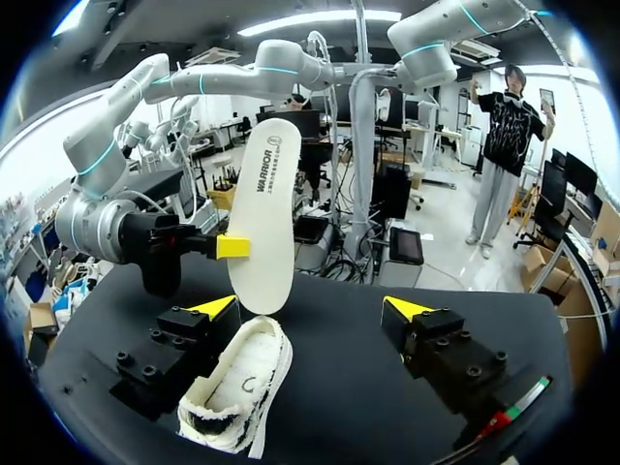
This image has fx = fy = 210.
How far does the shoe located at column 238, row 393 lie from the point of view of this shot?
about 19 centimetres

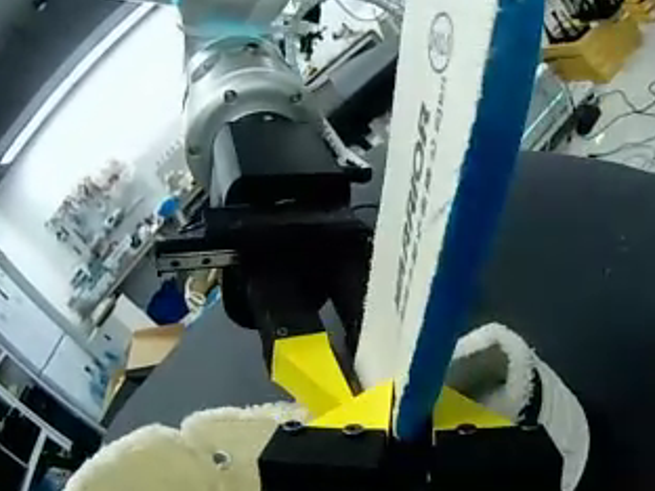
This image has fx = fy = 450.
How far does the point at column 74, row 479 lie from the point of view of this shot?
about 11 centimetres

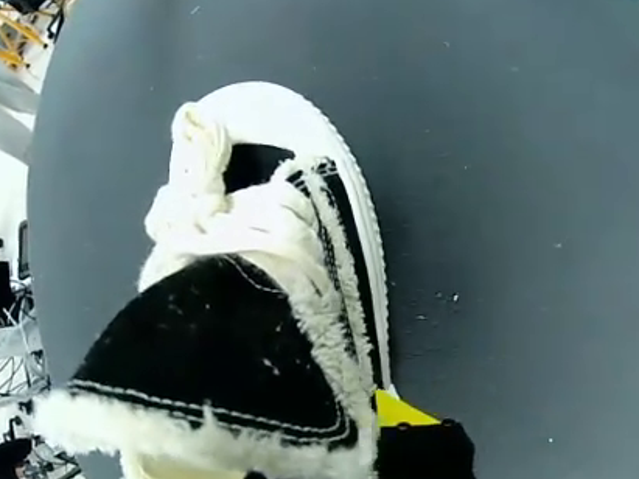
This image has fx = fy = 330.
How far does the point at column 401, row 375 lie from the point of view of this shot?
about 16 centimetres

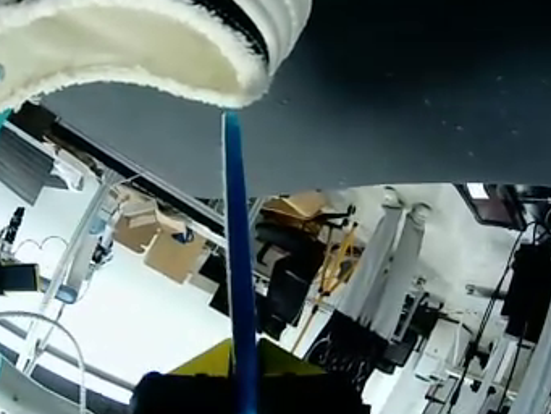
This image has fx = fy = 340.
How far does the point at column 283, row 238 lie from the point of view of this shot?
about 260 centimetres

